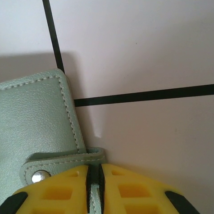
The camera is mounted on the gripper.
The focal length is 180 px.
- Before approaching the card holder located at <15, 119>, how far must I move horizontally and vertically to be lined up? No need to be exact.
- 45 mm left; 22 mm up.
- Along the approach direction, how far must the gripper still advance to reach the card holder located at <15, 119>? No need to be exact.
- 18 mm.
